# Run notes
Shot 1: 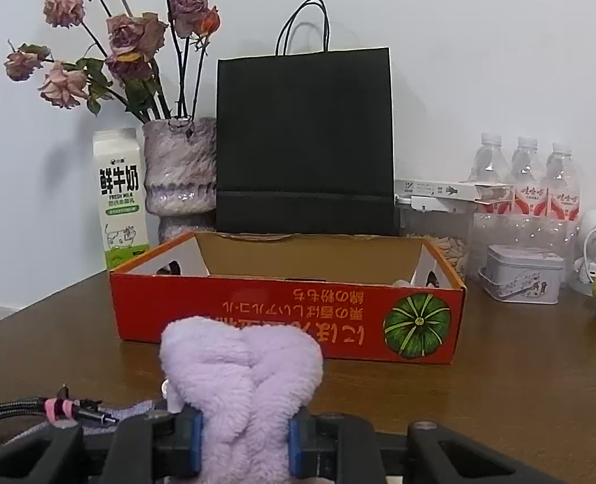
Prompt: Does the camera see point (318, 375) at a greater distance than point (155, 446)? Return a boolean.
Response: True

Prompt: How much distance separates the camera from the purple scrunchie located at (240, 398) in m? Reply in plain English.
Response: From where the picture was taken, the purple scrunchie located at (240, 398) is about 0.105m away.

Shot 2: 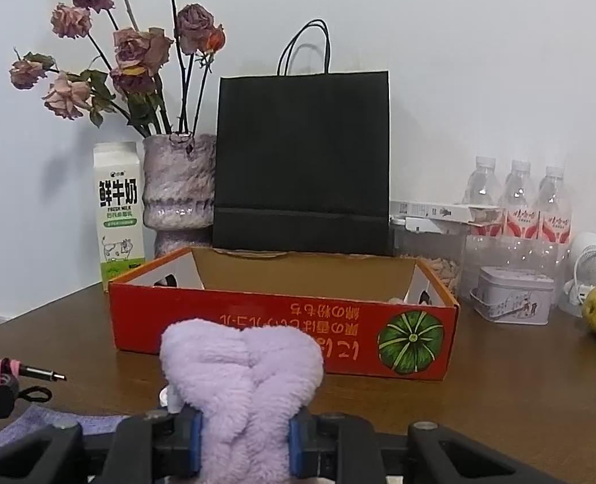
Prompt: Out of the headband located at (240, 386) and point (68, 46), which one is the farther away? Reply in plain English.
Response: Comparing the headband located at (240, 386) with point (68, 46), the object at greater depth is point (68, 46).

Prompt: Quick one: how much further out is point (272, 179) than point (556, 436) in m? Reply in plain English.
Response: Seen from the camera, point (272, 179) lies further off than point (556, 436) by about 0.337m.

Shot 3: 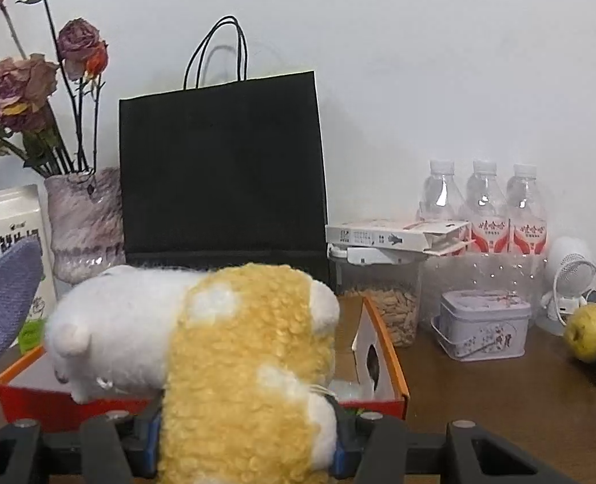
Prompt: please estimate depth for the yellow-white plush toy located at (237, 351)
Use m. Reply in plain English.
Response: The yellow-white plush toy located at (237, 351) appears at a camera distance of 0.113m.

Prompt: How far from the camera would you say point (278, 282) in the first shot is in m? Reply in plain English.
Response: The z-distance from the camera to point (278, 282) in the first shot is 0.354m.

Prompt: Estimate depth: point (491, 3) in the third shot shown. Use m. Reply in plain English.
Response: The estimated depth of point (491, 3) in the third shot shown from the camera is 0.504m.

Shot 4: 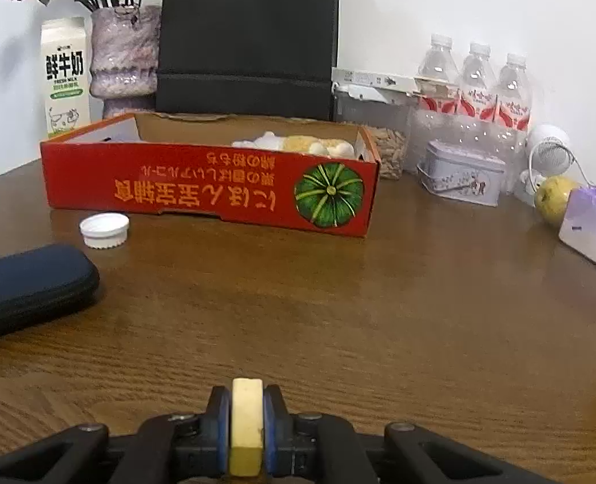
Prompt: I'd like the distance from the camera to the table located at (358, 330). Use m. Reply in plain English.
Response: The range from the camera to the table located at (358, 330) is 0.250m.

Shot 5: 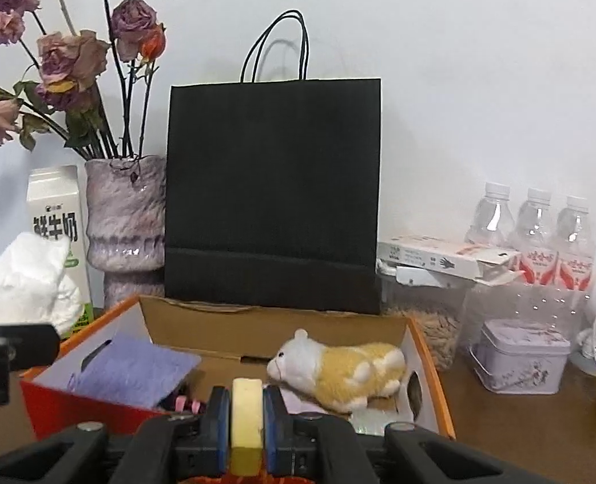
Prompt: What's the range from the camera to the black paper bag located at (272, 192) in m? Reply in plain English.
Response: Looking through the camera, the black paper bag located at (272, 192) is about 0.469m away.

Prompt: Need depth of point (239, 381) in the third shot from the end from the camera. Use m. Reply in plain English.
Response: The z-distance from the camera to point (239, 381) in the third shot from the end is 0.104m.

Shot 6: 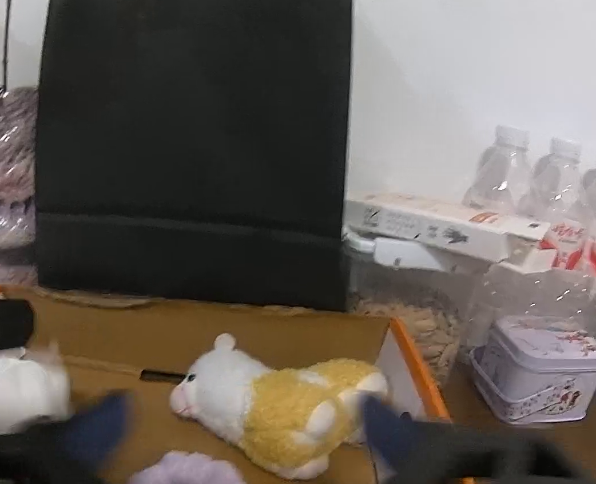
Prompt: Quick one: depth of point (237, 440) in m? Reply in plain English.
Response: The estimated depth of point (237, 440) from the camera is 0.229m.

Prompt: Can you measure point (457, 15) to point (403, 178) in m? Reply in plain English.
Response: In the real scene, point (457, 15) and point (403, 178) are separated by 0.175m, point to point.

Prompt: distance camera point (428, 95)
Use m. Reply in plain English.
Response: Point (428, 95) is at a depth of 0.371m.

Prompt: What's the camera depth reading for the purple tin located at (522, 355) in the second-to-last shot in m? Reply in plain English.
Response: The range from the camera to the purple tin located at (522, 355) in the second-to-last shot is 0.413m.

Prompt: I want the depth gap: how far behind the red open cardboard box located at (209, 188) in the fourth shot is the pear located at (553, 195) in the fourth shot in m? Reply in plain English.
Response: The depth of the pear located at (553, 195) in the fourth shot exceeds that of the red open cardboard box located at (209, 188) in the fourth shot by 0.111m.

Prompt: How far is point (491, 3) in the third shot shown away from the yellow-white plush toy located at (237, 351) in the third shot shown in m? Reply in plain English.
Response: Point (491, 3) in the third shot shown and the yellow-white plush toy located at (237, 351) in the third shot shown sit about 0.628m from each other.

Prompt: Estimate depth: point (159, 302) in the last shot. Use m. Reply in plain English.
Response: The range from the camera to point (159, 302) in the last shot is 0.297m.

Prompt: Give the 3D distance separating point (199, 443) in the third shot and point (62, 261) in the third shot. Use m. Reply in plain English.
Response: The straight-line distance between point (199, 443) in the third shot and point (62, 261) in the third shot is 0.503m.

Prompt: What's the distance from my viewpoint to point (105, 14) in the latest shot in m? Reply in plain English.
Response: From the lens, point (105, 14) in the latest shot is about 0.273m away.

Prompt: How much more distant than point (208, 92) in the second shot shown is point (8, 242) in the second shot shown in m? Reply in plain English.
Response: Taking point (208, 92) in the second shot shown as the reference, point (8, 242) in the second shot shown is farther away by 0.138m.

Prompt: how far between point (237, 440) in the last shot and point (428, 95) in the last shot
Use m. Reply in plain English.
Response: The Euclidean distance from point (237, 440) in the last shot to point (428, 95) in the last shot measures 0.333m.

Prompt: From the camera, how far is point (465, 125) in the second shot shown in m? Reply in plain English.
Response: Point (465, 125) in the second shot shown appears at a camera distance of 0.635m.

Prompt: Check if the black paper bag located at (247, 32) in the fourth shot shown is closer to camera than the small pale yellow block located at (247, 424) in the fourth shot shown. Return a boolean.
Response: False

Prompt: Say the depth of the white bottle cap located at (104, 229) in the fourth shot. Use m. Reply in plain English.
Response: The estimated depth of the white bottle cap located at (104, 229) in the fourth shot from the camera is 0.312m.

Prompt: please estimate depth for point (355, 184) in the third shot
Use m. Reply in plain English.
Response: The distance from the camera to point (355, 184) in the third shot comes out to 0.576m.

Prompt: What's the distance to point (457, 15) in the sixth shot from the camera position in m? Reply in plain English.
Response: Point (457, 15) in the sixth shot lies at roughly 0.347m from the camera.

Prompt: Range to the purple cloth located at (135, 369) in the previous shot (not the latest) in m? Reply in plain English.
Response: As far as I can tell, the purple cloth located at (135, 369) in the previous shot (not the latest) is 0.360m from the camera.

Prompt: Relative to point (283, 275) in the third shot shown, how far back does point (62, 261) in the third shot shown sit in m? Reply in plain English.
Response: From the viewpoint, point (62, 261) in the third shot shown is farther than point (283, 275) in the third shot shown by approximately 0.362m.

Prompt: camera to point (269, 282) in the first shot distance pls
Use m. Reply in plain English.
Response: The depth of point (269, 282) in the first shot is 0.355m.

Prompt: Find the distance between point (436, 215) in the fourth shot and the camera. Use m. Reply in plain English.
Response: The z-distance from the camera to point (436, 215) in the fourth shot is 0.471m.

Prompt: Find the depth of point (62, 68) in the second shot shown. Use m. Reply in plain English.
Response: In camera coordinates, point (62, 68) in the second shot shown has a depth of 0.760m.

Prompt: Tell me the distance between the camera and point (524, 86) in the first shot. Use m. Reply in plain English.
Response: The estimated depth of point (524, 86) in the first shot from the camera is 0.583m.

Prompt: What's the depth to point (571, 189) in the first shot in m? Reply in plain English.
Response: Point (571, 189) in the first shot is at a depth of 0.553m.

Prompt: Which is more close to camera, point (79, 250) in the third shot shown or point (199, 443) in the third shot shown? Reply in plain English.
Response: The nearer to the camera, of point (79, 250) in the third shot shown and point (199, 443) in the third shot shown, is point (199, 443) in the third shot shown.

